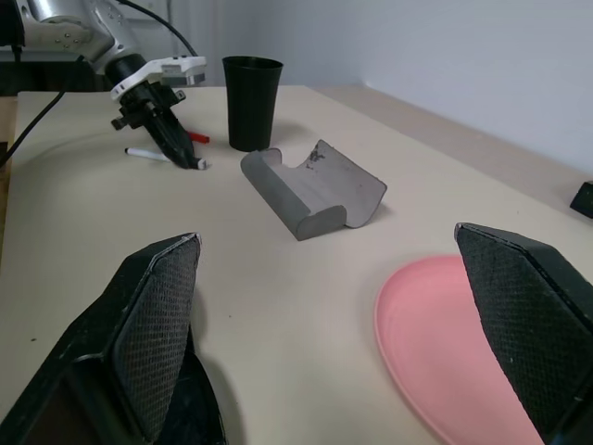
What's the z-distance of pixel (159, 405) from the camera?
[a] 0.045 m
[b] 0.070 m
b
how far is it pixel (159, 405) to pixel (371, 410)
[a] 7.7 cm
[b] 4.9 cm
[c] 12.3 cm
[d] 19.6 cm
d
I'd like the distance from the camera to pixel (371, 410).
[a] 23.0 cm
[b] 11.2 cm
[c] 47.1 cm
a
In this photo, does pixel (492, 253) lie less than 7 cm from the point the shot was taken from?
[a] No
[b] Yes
a
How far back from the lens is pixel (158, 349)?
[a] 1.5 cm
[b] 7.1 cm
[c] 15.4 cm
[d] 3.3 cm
b
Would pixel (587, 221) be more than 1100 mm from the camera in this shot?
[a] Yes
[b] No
b
